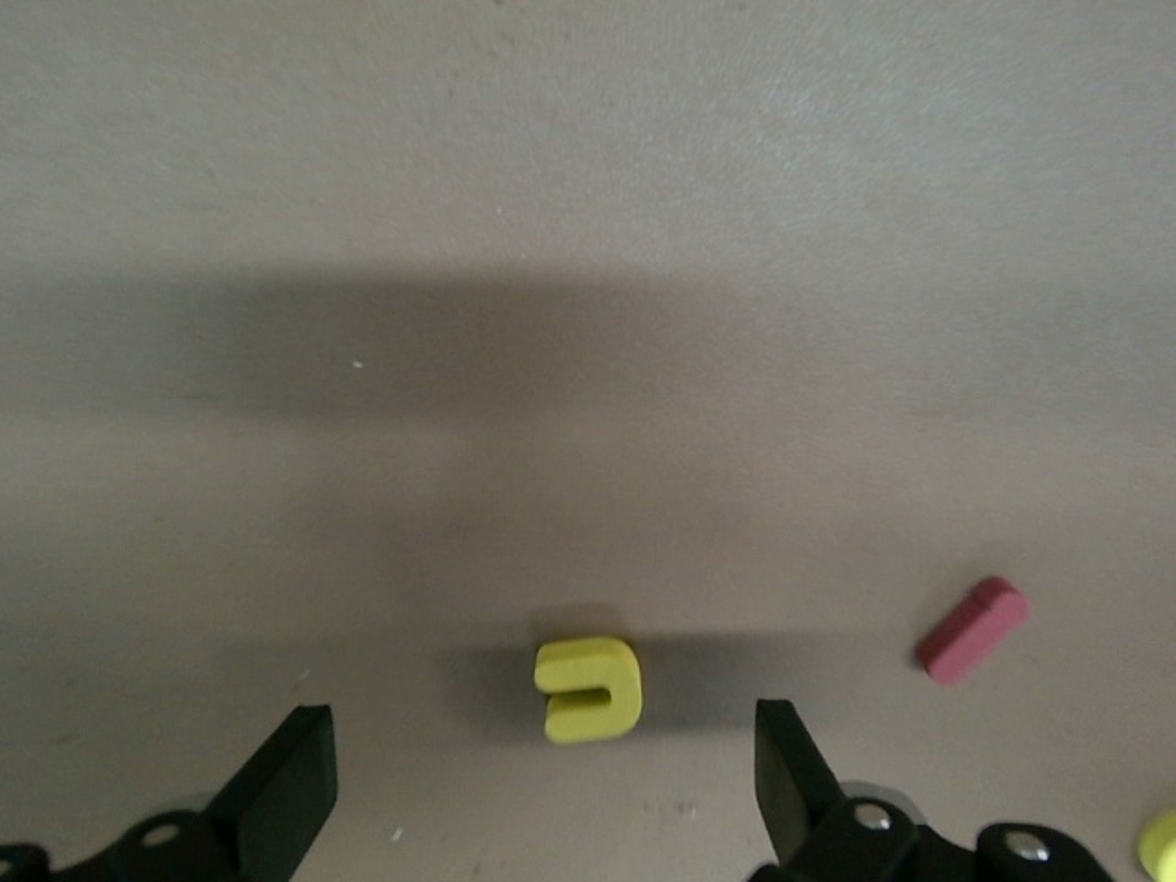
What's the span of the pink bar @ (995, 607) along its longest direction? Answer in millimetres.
29 mm.

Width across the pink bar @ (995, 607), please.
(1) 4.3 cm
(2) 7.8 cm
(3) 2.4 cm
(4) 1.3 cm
4

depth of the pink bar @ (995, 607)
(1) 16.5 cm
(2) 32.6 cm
1

